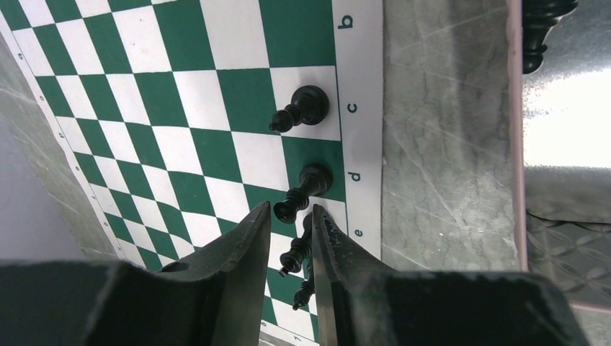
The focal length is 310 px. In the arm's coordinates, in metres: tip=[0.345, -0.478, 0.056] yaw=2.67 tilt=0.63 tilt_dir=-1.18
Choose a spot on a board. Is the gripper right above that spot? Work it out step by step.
Board: at (162, 77)
Going straight down, the gripper lands at: (292, 211)
Offset right in the image ≈ -0.116 m
Offset up in the image ≈ 0.046 m
Image right, in the arm's axes = (cos(yaw), sin(yaw)) = (cos(2.67), sin(2.67)) = (-0.891, 0.454)
Image up, in the arm's axes = (-sin(yaw), cos(yaw)) = (-0.454, -0.891)
Move = offset right * image right + offset up * image up = -0.116 * (-0.891, 0.454) + 0.046 * (-0.454, -0.891) = (0.082, -0.094) m
Goal = tip + move = (0.345, -0.478) + (0.082, -0.094) = (0.427, -0.572) m
Distance to move = sqrt(0.082^2 + (-0.094)^2) = 0.125 m
Lined up (within 0.02 m)? 0.125 >= 0.02, so no
